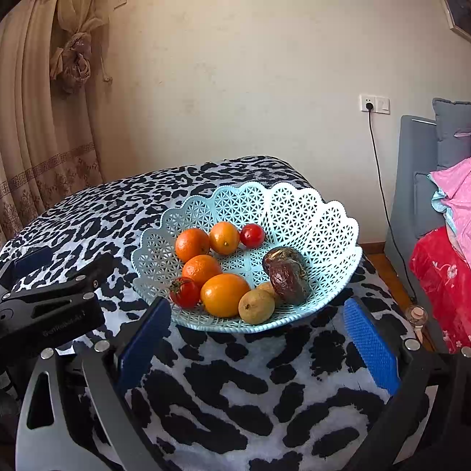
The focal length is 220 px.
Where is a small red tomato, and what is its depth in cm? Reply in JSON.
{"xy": [252, 236], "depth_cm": 25.5}
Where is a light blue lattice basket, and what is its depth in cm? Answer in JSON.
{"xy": [294, 218], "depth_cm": 27.2}
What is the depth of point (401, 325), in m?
0.155
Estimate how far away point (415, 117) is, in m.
0.801
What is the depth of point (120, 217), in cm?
36.4
